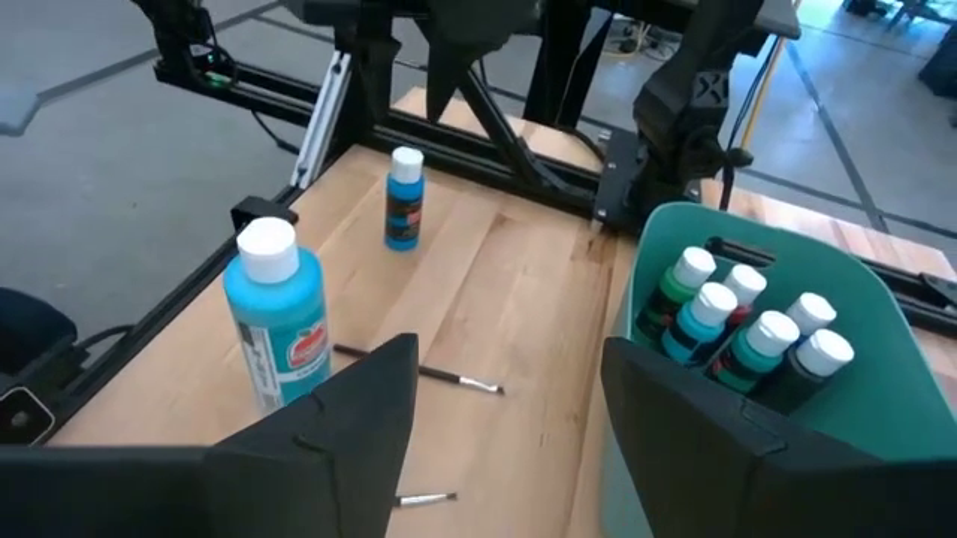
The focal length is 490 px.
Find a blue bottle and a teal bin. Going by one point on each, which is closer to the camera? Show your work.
Blue bottle: pixel (274, 274), depth ≈ 24.1 cm
Teal bin: pixel (878, 408), depth ≈ 32.7 cm
Comparison: 24.1 < 32.7
Closer to the camera: blue bottle
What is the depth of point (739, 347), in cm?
35.5
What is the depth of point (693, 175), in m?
0.49
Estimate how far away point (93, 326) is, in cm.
127.1
